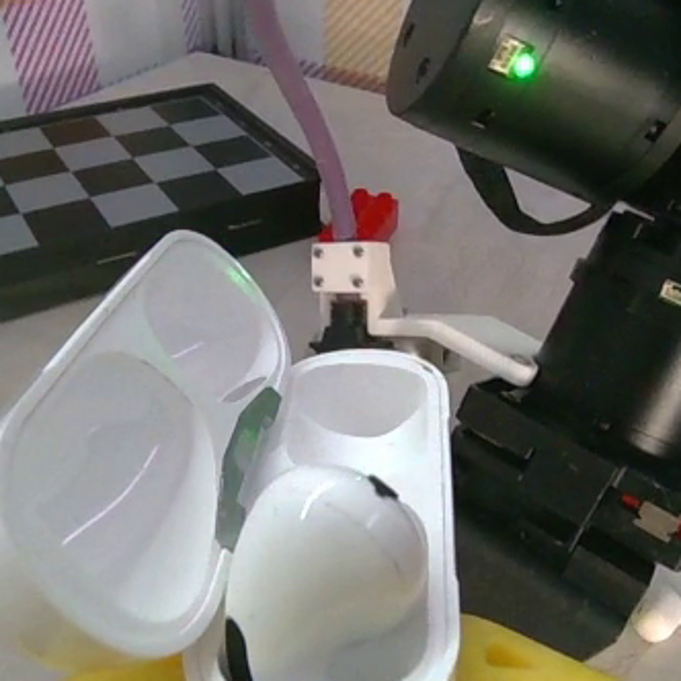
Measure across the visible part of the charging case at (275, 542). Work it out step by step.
True span: about 3.8 cm
Endpoints: (41, 373), (453, 671)
Apparent span = sqrt((453 - 41)^2 + (671 - 373)^2) = 508 px
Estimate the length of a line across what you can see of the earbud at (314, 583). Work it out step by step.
True span: about 1.4 cm
Endpoints: (230, 578), (425, 591)
Apparent span = sqrt((425 - 230)^2 + (591 - 578)^2) = 195 px
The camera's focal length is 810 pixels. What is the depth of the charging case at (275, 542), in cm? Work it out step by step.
Depth = focal length * true span / apparent span = 810 * 3.8 / 508 = 6.1 cm
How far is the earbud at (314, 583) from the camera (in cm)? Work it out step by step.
Depth = focal length * true span / apparent span = 810 * 1.4 / 195 = 5.8 cm
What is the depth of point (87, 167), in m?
0.499
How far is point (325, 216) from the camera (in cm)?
52.6
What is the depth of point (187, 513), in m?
0.067
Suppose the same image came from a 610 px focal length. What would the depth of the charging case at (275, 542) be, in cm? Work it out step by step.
Depth = focal length * true span / apparent span = 610 * 3.8 / 508 = 4.6 cm
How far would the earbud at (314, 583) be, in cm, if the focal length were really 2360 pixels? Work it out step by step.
Depth = focal length * true span / apparent span = 2360 * 1.4 / 195 = 16.9 cm
